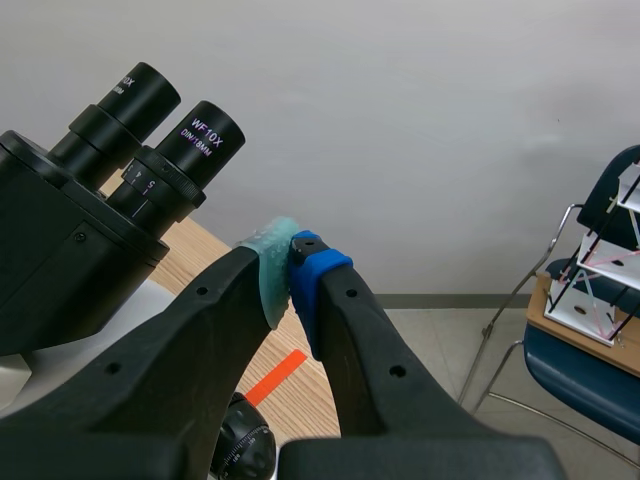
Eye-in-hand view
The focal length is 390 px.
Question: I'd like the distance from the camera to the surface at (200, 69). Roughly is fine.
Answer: Approx. 0.90 m.

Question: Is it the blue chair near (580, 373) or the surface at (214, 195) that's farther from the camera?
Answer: The surface at (214, 195).

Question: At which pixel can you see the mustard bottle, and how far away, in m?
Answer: I'd need a view that shows the mustard bottle, and this one doesn't.

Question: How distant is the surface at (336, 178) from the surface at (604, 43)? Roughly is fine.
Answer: Approx. 0.72 m.

